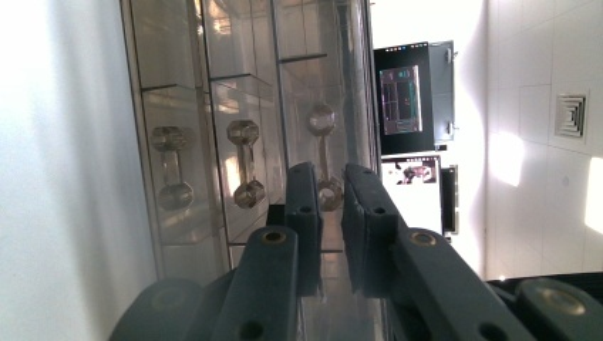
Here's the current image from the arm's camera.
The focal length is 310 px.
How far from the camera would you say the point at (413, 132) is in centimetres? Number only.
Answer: 188.5
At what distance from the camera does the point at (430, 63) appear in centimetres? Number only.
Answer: 178.2
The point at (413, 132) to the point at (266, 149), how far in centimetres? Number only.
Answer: 191.5
